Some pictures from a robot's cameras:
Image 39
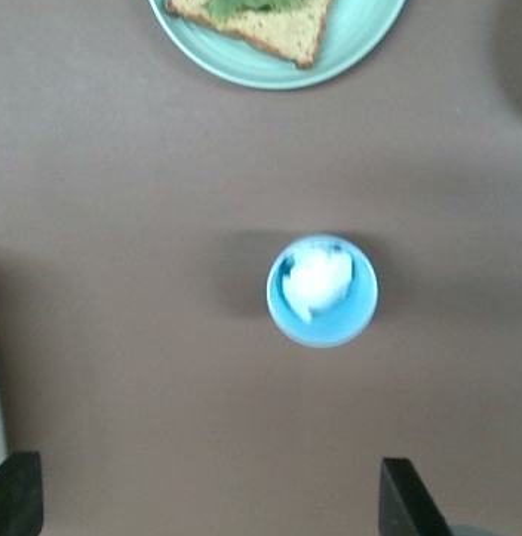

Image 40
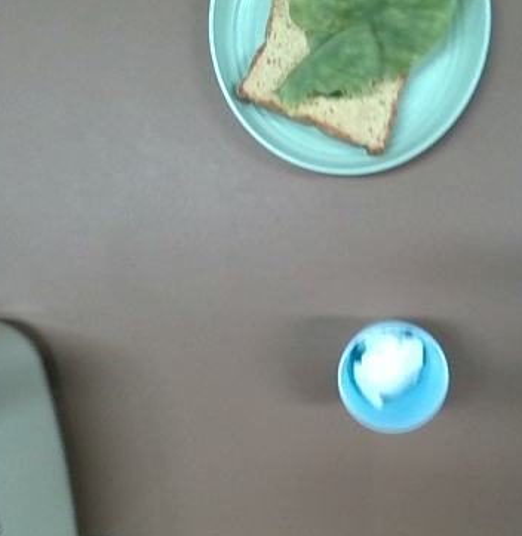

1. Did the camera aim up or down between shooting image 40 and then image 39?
down
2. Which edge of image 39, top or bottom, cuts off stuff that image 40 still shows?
top
